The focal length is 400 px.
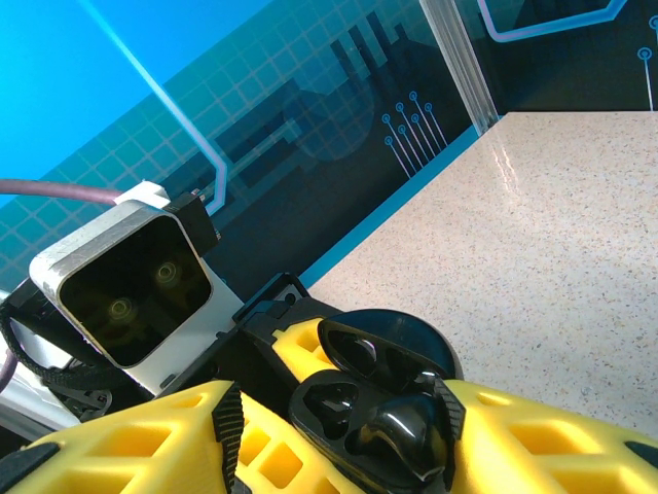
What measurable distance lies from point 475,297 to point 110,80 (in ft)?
1.982

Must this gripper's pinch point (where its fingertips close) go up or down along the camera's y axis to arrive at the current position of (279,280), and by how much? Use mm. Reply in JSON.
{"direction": "up", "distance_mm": 21}

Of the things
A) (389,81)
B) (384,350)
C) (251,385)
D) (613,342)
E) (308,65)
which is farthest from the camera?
(389,81)

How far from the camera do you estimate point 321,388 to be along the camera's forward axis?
11.7cm

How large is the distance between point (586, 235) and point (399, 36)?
50.0 centimetres

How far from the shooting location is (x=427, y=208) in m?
0.716

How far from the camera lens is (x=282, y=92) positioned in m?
0.696

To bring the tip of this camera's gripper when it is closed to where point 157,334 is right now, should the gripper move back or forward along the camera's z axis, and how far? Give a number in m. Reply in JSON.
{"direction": "forward", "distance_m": 0.048}

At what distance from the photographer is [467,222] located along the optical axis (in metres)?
0.626

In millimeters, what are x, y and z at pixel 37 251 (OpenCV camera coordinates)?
(-448, 1, 609)

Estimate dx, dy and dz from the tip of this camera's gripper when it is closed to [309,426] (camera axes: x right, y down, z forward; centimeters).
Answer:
(-0.7, 1.3, 1.5)

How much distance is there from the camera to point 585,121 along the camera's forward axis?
64.7cm

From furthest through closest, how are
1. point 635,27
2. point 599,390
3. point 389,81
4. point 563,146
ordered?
point 389,81 > point 563,146 > point 635,27 > point 599,390

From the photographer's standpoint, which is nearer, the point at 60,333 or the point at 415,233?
the point at 60,333

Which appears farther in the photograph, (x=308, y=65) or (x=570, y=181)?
(x=308, y=65)

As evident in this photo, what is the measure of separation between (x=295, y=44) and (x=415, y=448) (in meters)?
0.720

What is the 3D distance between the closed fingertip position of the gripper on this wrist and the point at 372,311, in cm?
2.9

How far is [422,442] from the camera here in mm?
82

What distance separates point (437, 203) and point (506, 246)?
19.5 cm

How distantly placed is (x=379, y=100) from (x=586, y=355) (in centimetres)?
57.3

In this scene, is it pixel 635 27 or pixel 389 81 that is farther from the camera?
pixel 389 81

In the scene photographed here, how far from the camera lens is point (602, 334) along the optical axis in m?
0.386

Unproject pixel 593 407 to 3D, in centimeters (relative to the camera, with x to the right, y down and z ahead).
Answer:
(22.9, 13.5, 34.6)

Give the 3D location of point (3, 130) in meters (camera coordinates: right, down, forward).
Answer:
(-0.458, -0.169, 0.559)

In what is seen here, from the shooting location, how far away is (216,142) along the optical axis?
2.226ft

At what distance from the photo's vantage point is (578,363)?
14.96 inches

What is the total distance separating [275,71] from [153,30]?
19.2 cm
